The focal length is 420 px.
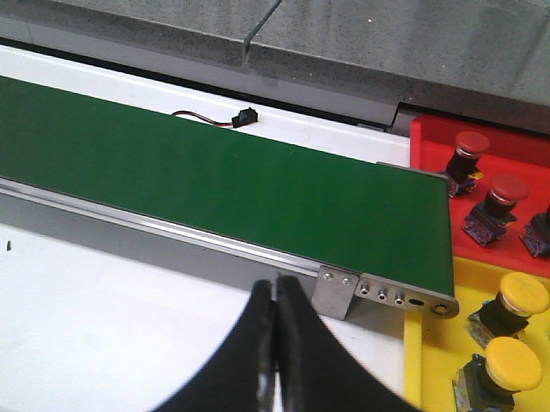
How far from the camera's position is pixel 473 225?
18.47 inches

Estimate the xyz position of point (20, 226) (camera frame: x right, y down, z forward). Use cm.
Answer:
(-26.0, 3.1, 44.0)

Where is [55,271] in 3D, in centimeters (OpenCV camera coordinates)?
(-20.5, 7.2, 40.5)

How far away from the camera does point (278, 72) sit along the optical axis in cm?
60.1

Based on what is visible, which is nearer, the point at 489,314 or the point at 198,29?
the point at 489,314

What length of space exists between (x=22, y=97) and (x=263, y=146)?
278mm

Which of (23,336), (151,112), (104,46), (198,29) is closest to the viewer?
(23,336)

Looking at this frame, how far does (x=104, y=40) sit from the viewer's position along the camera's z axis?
650 mm

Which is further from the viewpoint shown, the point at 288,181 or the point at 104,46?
the point at 104,46

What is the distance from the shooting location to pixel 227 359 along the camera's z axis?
75 mm

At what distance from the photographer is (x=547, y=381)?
1.195 feet

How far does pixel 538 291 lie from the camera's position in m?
0.339

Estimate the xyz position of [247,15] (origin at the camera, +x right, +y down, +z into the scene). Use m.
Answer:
(-0.037, -0.276, 0.647)

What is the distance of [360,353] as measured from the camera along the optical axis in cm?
37.2

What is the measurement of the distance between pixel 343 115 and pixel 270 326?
0.577 meters

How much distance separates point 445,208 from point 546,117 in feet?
0.789

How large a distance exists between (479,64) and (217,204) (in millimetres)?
438

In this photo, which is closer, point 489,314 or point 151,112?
point 489,314

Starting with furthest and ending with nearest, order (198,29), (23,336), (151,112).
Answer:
1. (198,29)
2. (151,112)
3. (23,336)

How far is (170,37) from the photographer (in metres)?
0.606

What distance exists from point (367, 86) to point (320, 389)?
55.6 centimetres

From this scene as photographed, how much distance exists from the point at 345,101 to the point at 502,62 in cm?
22.7

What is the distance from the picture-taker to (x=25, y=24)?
671 mm
